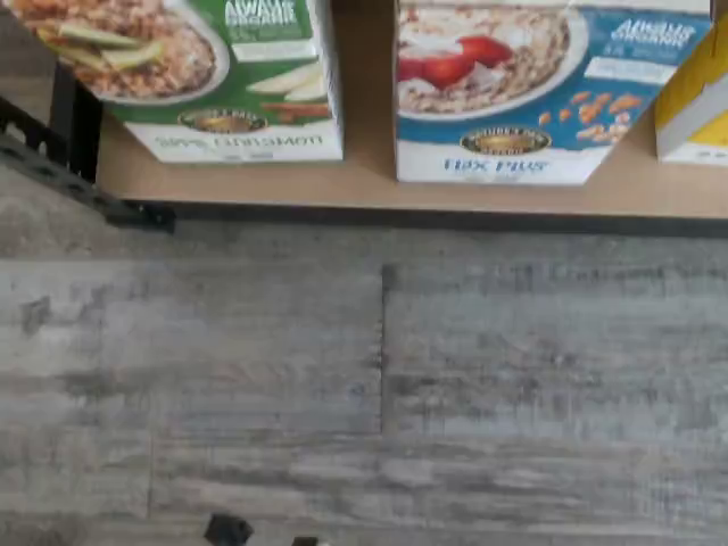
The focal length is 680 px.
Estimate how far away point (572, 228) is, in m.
0.51
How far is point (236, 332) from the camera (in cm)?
54.4
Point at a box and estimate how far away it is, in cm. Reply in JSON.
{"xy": [519, 91], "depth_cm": 33.4}
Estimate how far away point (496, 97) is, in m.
0.34
